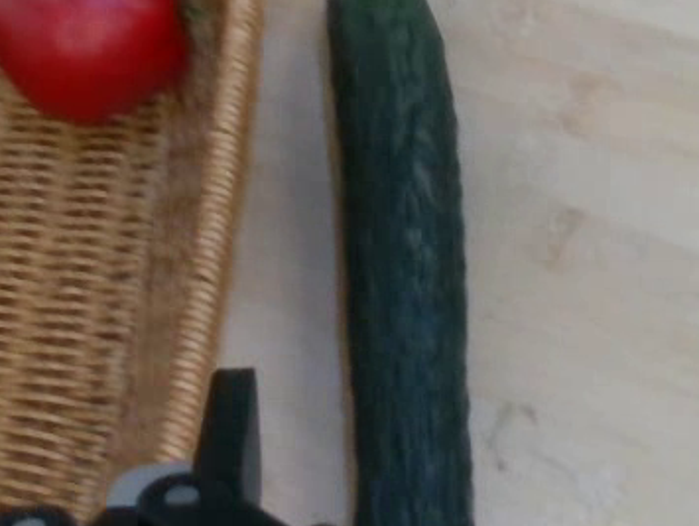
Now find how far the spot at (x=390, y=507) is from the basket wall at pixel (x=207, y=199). Around 9.7 cm.
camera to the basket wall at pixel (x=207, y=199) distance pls Around 32.5 cm.
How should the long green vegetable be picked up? Grip it gently across its narrow width near the middle so it stays balanced and isn't bruised.
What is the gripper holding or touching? Nothing that can be seen.
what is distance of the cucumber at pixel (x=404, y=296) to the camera Around 34.9 cm.
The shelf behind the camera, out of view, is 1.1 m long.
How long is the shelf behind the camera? The shelf behind the camera is 1.1 m long.
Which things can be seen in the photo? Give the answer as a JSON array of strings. ["cucumber", "wicker basket", "shiny red item in the basket", "light wooden surface", "black gripper"]
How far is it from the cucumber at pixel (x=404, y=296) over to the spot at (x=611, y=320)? Around 7.7 cm.
